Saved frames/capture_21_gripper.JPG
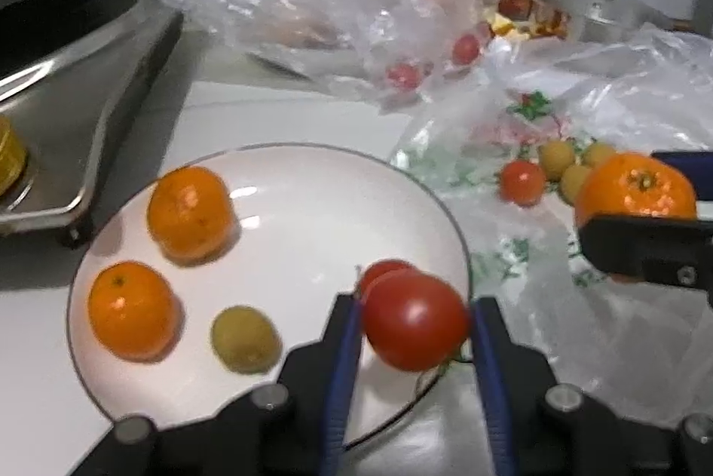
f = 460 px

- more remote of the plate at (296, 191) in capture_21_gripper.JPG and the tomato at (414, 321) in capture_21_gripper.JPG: plate
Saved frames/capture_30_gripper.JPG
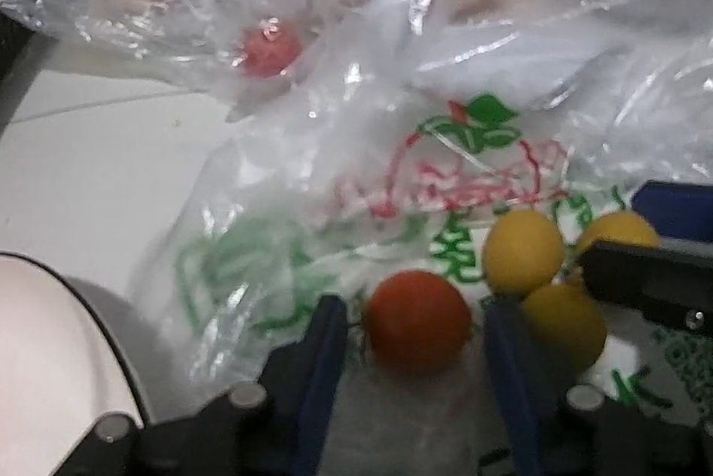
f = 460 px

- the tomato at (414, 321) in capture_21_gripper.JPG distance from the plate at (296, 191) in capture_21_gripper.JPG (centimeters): 15
